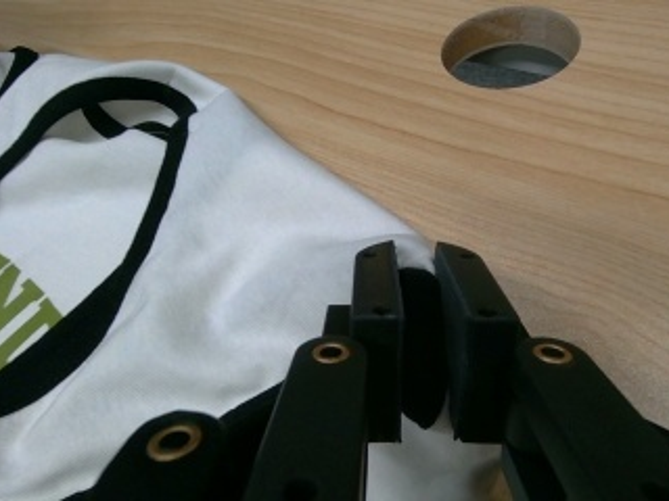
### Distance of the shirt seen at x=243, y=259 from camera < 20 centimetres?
Yes

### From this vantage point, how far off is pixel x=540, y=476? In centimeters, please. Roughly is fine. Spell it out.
Six centimetres

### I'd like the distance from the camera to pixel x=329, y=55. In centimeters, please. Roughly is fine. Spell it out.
Nineteen centimetres

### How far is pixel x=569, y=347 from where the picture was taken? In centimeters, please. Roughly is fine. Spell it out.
Seven centimetres

